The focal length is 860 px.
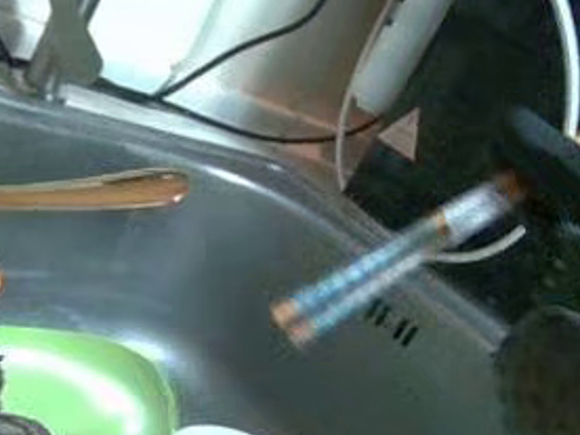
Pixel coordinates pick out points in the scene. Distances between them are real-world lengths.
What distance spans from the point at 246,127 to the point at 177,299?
0.703 feet

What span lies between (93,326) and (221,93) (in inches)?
10.52

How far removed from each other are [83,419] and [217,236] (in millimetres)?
232

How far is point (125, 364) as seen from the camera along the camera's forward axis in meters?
0.55

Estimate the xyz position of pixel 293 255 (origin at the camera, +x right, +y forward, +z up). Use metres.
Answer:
(0.001, 0.708, -0.032)

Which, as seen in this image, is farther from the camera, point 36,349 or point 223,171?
point 223,171

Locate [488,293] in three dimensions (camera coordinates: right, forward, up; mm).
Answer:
(160, 716, -63)

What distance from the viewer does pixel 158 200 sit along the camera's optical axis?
0.24 meters

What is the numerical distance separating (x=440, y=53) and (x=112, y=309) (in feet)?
1.16

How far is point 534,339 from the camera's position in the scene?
100mm

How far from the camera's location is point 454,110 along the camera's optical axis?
748 millimetres

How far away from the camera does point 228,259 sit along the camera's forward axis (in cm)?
70.7

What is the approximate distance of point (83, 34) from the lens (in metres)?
0.55

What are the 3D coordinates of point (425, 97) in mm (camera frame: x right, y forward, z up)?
(113, 762, 101)

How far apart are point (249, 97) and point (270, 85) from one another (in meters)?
0.03

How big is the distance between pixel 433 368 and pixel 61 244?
29.4 centimetres

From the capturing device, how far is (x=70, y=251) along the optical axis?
0.62 metres

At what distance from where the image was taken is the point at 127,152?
2.023ft

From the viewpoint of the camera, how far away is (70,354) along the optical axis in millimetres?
547
